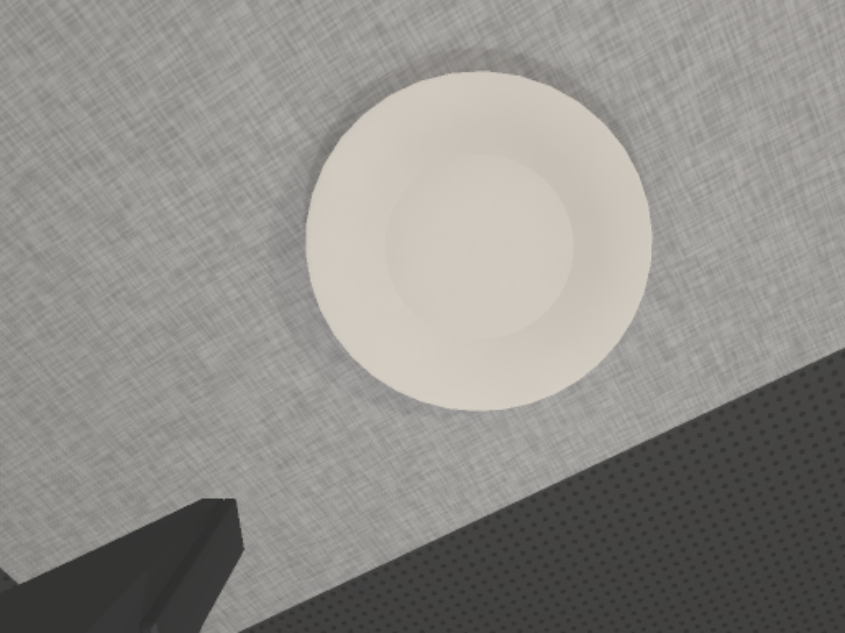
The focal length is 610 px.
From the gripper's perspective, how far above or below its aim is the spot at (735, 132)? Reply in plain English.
For the arm to point straight at the spot at (735, 132), its up/down shift in the gripper's own frame is 2.1in up.

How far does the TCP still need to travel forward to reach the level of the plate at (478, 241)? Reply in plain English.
The axial distance from the jaws to the plate is 11.7in.

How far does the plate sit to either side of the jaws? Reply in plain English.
Relative to the jaws, the side-to-side position of the plate is 0.6in to the left.

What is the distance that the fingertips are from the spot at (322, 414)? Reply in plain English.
The straight-line distance between the gripper tips and the spot at (322, 414) is 14.0in.

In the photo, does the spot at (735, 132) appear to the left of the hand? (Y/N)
N

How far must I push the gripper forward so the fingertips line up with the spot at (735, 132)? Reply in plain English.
The remaining forward travel before the fingers are even with the spot at (735, 132) is 11.9in.

